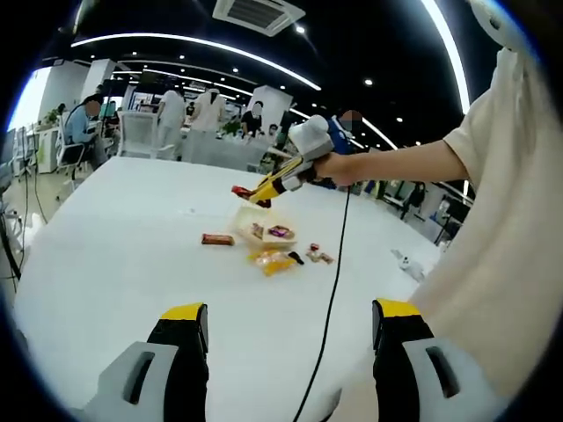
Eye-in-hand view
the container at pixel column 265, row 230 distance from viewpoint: 0.56m
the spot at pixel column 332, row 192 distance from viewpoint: 1.51m
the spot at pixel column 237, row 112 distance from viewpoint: 5.35m
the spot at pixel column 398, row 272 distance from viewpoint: 0.63m
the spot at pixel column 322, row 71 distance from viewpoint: 3.24m
